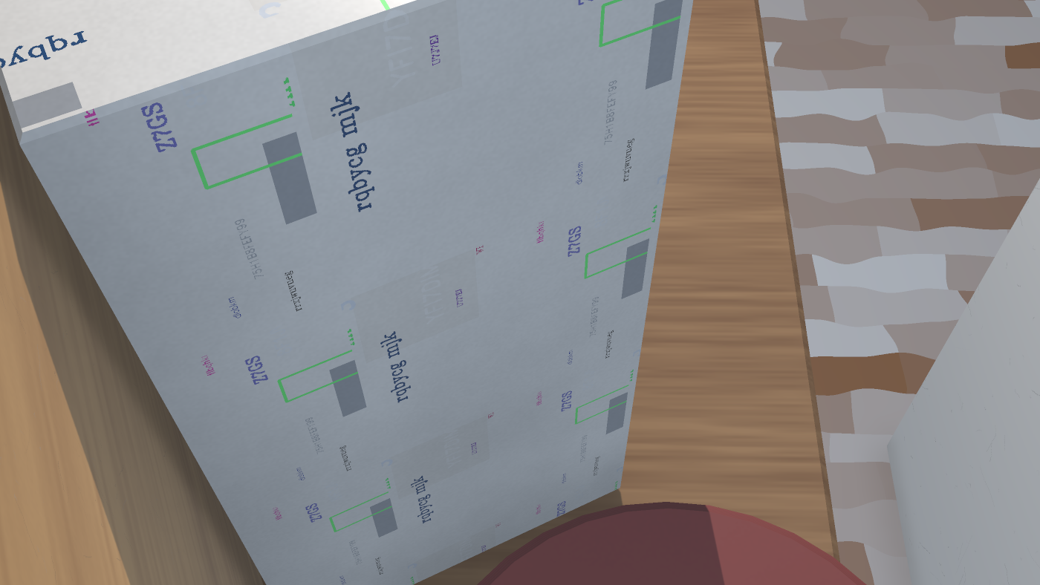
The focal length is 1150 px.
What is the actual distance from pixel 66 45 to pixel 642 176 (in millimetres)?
91

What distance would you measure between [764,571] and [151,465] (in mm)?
94

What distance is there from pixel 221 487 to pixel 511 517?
0.300ft

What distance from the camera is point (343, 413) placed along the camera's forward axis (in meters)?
0.20

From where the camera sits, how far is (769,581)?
0.573 ft

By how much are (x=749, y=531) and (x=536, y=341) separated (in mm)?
55

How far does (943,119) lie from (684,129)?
1132mm

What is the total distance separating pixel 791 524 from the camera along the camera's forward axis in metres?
0.29

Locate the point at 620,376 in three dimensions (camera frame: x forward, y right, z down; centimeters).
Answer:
(24.2, 2.1, 1.8)

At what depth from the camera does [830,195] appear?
4.337 feet

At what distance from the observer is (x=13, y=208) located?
0.435 ft

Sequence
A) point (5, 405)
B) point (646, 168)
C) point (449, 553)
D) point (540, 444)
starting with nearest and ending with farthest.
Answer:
1. point (5, 405)
2. point (646, 168)
3. point (540, 444)
4. point (449, 553)

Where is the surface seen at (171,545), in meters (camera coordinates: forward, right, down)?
(0.163, -0.050, 0.036)

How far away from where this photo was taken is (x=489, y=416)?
0.23m

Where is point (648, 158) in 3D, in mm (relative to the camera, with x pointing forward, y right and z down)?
(184, 21, -22)

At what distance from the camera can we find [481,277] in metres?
0.19

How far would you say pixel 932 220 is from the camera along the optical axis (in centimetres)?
130.0

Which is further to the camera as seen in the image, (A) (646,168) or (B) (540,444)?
(B) (540,444)

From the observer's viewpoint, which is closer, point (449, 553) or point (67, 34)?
point (67, 34)

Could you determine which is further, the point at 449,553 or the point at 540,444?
the point at 449,553

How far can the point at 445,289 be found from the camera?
0.19 meters

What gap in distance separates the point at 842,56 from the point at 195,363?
1390mm

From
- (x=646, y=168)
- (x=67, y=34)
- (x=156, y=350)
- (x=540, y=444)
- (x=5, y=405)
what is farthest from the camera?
(x=540, y=444)
